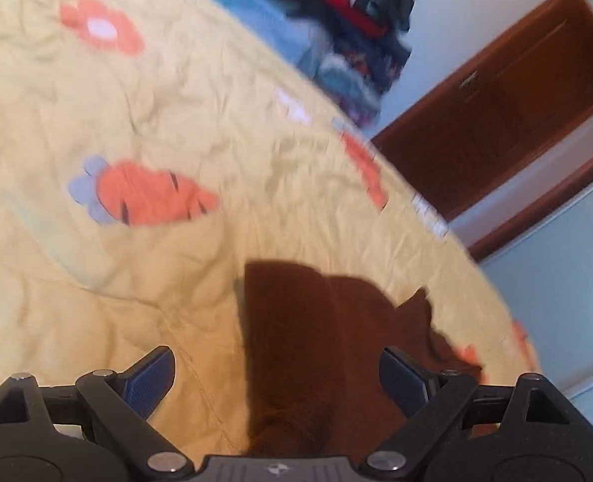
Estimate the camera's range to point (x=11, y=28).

Somewhere near 18.4cm.

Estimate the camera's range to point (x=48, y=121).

Somewhere near 17.8cm.

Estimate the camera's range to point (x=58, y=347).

Somewhere near 12.6cm.

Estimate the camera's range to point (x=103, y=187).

Somewhere near 18.6cm.

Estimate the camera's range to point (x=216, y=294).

Somewhere near 20.5cm.

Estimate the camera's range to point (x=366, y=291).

Somewhere near 30.3cm.

